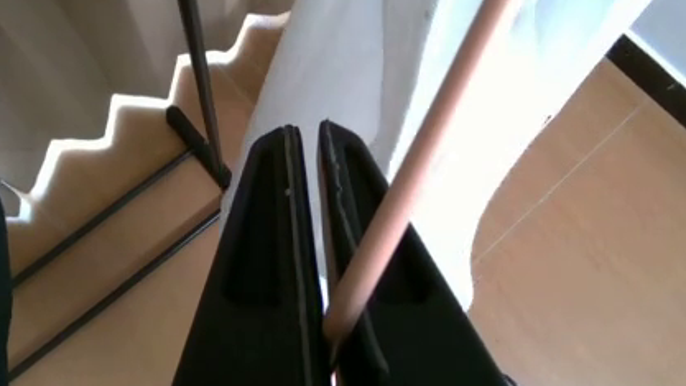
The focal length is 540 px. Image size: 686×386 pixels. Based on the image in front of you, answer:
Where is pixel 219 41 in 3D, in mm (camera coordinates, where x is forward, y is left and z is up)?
(1274, 303, 374)

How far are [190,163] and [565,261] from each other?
91.5 cm

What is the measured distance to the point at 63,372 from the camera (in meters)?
1.099

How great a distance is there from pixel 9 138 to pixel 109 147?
28.3cm

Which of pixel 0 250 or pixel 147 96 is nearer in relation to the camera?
pixel 0 250

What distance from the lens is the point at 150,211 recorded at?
1.221 metres

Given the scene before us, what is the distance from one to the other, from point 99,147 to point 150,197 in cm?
19.1

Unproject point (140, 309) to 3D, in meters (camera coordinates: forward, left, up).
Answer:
(1.156, 0.451, -0.261)

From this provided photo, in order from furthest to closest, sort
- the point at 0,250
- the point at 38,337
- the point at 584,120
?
1. the point at 584,120
2. the point at 38,337
3. the point at 0,250

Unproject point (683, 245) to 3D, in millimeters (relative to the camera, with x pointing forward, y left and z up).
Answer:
(1391, -796, -121)

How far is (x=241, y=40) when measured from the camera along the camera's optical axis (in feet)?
4.513

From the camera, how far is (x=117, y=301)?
3.783 ft

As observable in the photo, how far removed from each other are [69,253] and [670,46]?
5.070 ft

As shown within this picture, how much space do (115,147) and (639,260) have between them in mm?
1278

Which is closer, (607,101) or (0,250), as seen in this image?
(0,250)

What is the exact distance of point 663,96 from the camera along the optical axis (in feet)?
4.890

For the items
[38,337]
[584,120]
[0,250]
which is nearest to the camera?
[0,250]

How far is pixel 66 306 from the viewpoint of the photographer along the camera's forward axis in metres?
1.135

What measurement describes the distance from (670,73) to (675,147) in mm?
190

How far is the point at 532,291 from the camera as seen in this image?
1.304 metres

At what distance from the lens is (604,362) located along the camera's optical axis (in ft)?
4.205

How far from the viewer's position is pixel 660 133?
1474mm

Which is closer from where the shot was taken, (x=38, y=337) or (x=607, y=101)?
(x=38, y=337)
